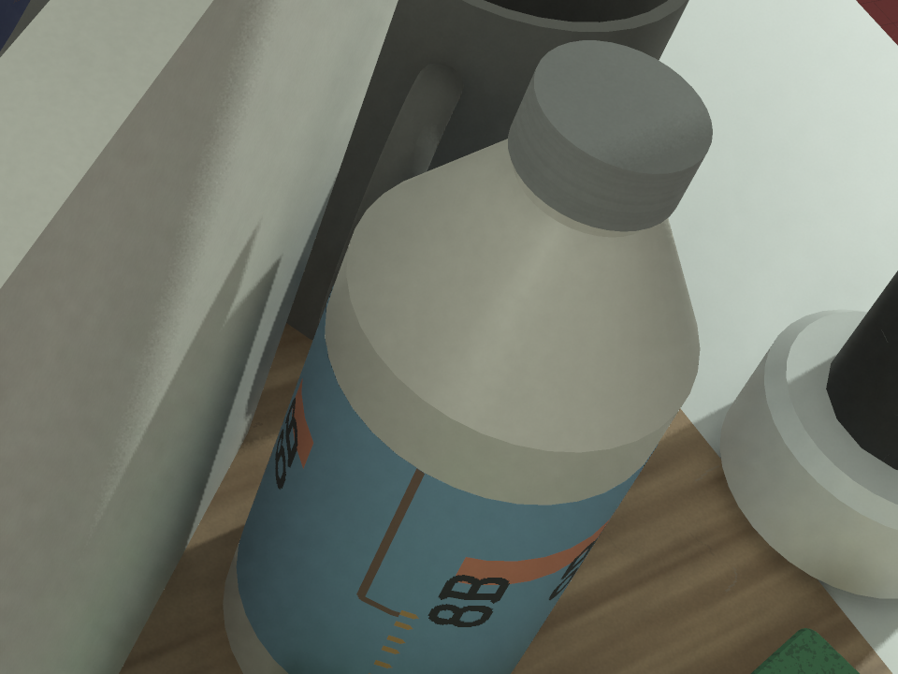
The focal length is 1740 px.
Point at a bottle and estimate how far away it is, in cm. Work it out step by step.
Location: (480, 387)
Edge pixels: (322, 318), (658, 442)
Apparent size = √((658 - 322)² + (442 - 318)²) = 358 px
True size ≈ 6.3 cm
Distance = focal length · true size / apparent size = 1740 · 6.3 / 358 = 30.6 cm
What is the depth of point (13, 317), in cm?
13.9
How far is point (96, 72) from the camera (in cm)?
14.9
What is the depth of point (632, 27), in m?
0.362
